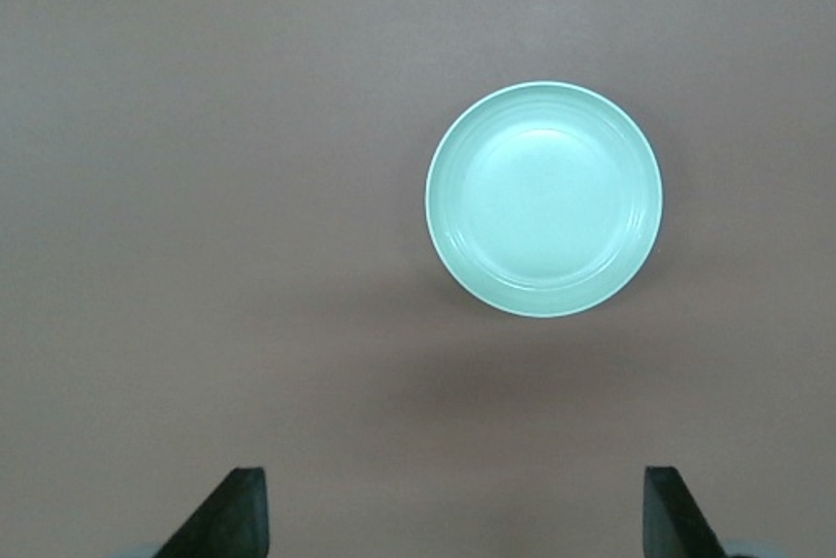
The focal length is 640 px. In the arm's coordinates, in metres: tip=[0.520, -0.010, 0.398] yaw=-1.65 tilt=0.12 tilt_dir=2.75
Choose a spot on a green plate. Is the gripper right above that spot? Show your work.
Green plate: at (545, 175)
Spot straight below the gripper: (501, 219)
Gap right in the image ~ 0.038 m
Gap up in the image ~ 0.038 m
Image right, in the arm's axes = (cos(yaw), sin(yaw)) = (cos(-1.65), sin(-1.65)) = (-0.079, -0.997)
Image up, in the arm's axes = (-sin(yaw), cos(yaw)) = (0.997, -0.079)
Move = gap right * image right + gap up * image up = 0.038 * (-0.079, -0.997) + 0.038 * (0.997, -0.079) = (0.035, -0.041) m
Goal = tip + move = (0.520, -0.010) + (0.035, -0.041) = (0.555, -0.051) m
Length of the move = sqrt(0.035**2 + (-0.041)**2) = 0.054 m
Lined up (within 0.02 m)? 0.054 >= 0.02, so no
